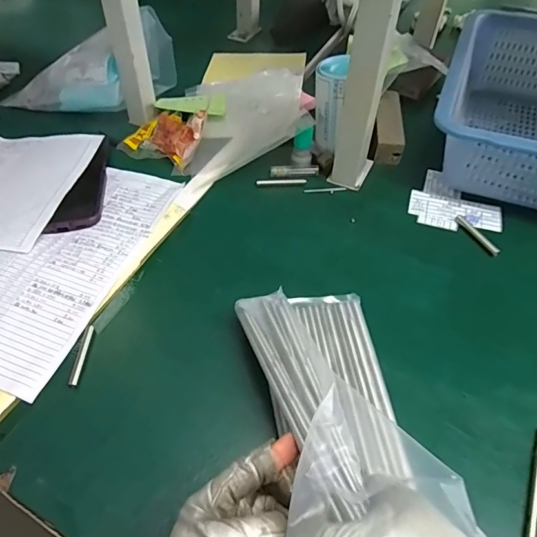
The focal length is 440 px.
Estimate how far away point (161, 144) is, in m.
0.559
